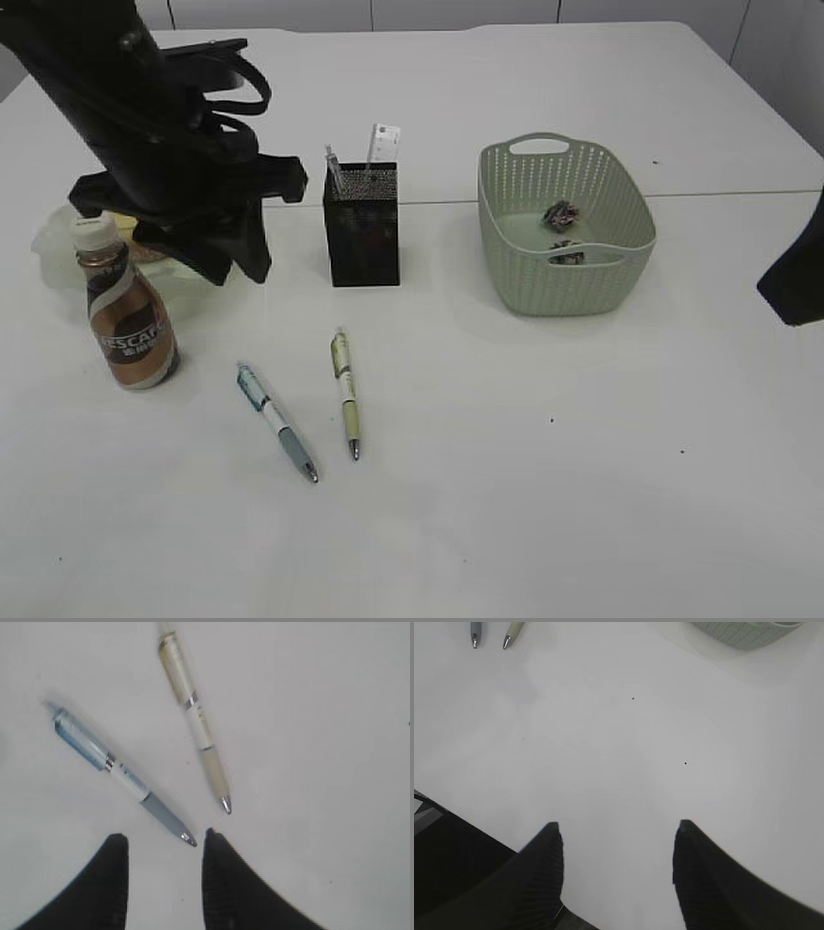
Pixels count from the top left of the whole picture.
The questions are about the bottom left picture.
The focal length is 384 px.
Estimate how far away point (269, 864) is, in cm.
30.6
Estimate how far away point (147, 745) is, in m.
0.275
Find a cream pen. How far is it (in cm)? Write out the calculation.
Pixel: (192, 715)
Opposite edges: (159, 622), (227, 813)
Apparent size = sqrt((227 - 159)^2 + (813 - 622)^2) = 203 px
Actual size ≈ 14.6 cm
Distance = focal length * actual size / apparent size = 384 * 14.6 / 203 = 27.6 cm
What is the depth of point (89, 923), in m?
0.073
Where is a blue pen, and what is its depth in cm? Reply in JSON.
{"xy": [120, 774], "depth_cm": 27.0}
